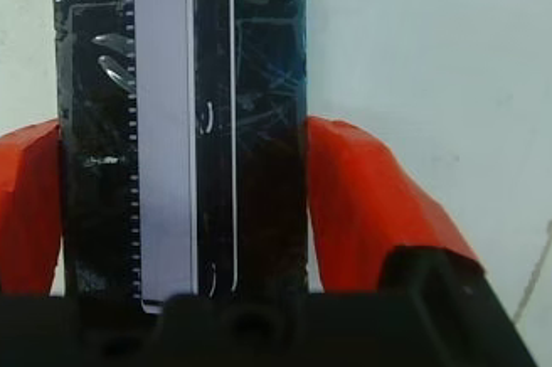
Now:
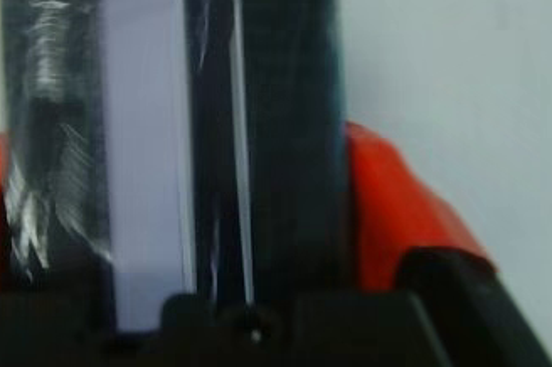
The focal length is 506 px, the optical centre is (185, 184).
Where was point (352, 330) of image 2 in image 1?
on the gripper
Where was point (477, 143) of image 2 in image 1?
out of view
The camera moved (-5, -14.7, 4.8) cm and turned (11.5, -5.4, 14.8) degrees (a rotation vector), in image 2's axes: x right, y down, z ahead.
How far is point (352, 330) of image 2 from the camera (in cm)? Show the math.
Same point in image 1: it moves with the camera, so can't triangulate
Estimated depth ≈ 5.7 cm
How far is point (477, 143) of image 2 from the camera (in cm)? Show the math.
Same point in image 1: out of view, so can't triangulate
Estimated depth ≈ 12.9 cm
